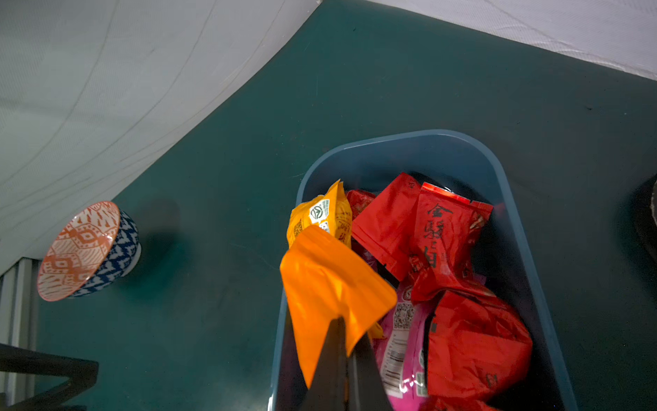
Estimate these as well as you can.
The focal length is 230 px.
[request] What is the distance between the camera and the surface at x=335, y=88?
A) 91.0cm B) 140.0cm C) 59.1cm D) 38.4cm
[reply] D) 38.4cm
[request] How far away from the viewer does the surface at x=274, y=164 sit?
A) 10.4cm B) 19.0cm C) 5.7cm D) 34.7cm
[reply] D) 34.7cm
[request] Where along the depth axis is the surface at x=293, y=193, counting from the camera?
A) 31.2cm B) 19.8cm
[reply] A) 31.2cm
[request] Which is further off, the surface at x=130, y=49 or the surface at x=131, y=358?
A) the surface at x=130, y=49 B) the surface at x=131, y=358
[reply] A) the surface at x=130, y=49
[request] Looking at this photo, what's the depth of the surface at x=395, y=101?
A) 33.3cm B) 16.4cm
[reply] A) 33.3cm
